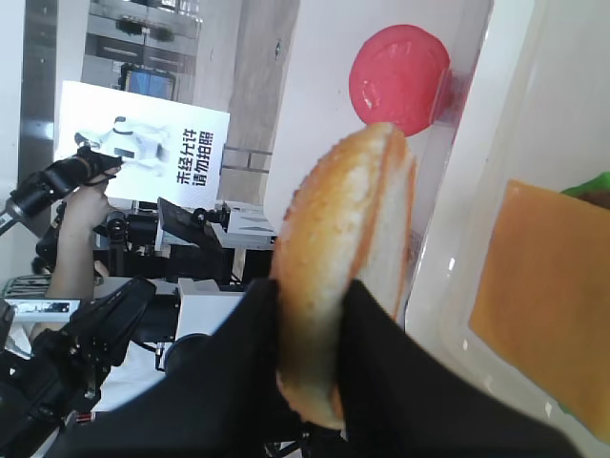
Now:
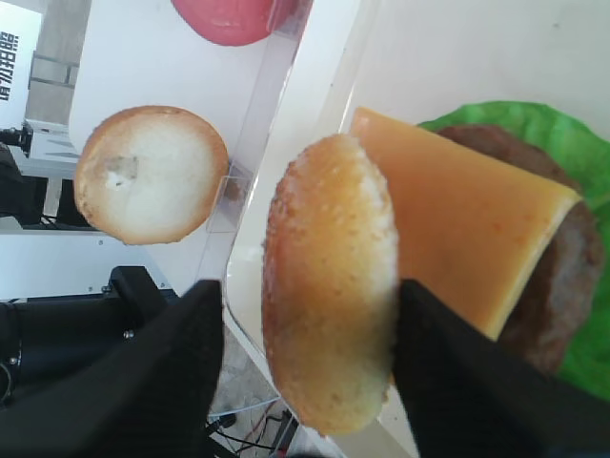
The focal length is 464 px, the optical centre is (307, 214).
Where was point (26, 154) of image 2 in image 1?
[225, 229]
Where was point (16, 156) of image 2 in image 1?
[217, 232]
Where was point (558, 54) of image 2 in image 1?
out of view
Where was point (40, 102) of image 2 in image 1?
[228, 185]
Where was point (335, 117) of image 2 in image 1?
[492, 186]
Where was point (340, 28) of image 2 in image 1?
[491, 115]
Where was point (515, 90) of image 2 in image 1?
out of view
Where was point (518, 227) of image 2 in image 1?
out of view
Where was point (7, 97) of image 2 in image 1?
[204, 183]
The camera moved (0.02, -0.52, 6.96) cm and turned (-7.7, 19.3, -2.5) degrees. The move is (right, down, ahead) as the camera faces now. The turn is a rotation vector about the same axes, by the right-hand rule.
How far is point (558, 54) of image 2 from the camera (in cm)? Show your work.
In image 1: out of view, so can't triangulate
Estimated depth ≈ 17.2 cm
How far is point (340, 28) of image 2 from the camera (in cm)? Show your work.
In image 1: (491, 115)
Lens distortion: small
With the camera's turn undone = (491, 115) rotated by (7.7, -19.3, 2.5) degrees = (334, 61)
Parallax in y = 61 - 28 = 33 px
Pixels from centre = 61 - 214 = -153 px
Depth = (focal length · move down - pixels from centre · move ahead) / parallax = (464 · (-0.52) - (-153) · 6.96) / 33 = (-241.28 - (-1064.88)) / 33 = 823.6 / 33 = 25.0 cm
